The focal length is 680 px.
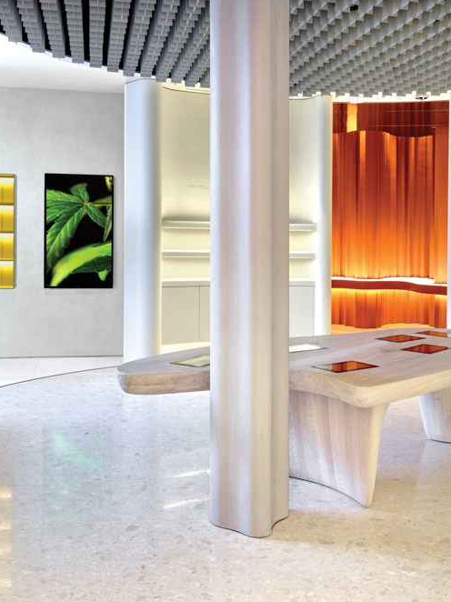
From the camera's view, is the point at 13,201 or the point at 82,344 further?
the point at 82,344

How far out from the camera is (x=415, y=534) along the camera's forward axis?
3349mm

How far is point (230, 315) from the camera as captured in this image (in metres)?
3.29

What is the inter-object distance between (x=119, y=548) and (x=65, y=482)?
98 centimetres

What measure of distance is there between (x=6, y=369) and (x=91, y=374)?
0.98 m

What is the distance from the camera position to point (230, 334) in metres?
3.29

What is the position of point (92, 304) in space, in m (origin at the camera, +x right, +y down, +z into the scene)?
(-1.62, 0.03, 8.32)

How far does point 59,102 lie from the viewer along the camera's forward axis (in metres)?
8.04

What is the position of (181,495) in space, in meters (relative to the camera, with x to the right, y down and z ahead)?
(-0.24, 1.07, 3.86)

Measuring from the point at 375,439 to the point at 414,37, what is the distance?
304 cm

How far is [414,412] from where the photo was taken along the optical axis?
5.67 metres

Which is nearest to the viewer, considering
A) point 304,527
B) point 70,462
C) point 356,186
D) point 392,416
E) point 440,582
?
point 440,582

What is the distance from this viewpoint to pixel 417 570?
2989 millimetres

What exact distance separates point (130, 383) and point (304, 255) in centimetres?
525

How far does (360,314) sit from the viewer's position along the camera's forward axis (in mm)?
9989

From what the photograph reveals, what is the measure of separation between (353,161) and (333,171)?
33 centimetres

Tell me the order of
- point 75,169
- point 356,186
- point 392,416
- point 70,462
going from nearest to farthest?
point 70,462 < point 392,416 < point 75,169 < point 356,186

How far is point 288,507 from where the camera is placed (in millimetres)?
3649

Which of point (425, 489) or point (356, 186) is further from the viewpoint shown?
point (356, 186)

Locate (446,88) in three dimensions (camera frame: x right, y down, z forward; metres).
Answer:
(2.17, -2.08, 6.49)

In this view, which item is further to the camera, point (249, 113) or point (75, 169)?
point (75, 169)

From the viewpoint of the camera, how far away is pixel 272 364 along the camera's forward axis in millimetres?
3380

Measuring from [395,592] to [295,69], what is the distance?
4.44m
